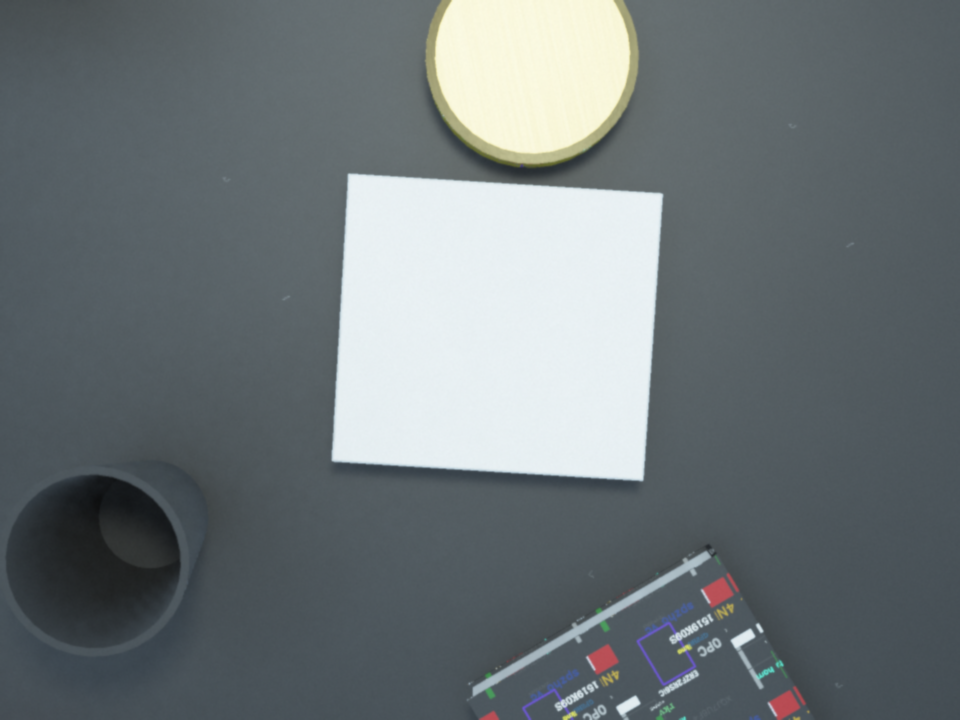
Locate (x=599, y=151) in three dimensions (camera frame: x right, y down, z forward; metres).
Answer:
(0.050, -0.087, 0.714)

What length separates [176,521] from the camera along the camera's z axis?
24.16 inches

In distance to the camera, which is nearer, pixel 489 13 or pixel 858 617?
pixel 489 13

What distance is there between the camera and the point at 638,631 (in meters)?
0.699

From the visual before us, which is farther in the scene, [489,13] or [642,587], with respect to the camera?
[642,587]

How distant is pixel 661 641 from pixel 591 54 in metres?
0.240

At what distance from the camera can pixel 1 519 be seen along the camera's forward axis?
0.723 meters

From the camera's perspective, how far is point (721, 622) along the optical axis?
0.698 meters

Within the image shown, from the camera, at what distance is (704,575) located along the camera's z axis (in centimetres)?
69.7

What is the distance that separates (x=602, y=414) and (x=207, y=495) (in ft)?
0.563

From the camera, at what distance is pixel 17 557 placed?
62.6 cm

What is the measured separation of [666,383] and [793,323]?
5.9 cm

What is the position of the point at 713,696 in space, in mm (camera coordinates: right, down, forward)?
(96, 138, 700)

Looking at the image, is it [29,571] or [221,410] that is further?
[221,410]

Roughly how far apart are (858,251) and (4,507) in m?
0.376

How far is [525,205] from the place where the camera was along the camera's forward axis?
26.99 inches

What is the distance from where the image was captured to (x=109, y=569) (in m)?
0.702
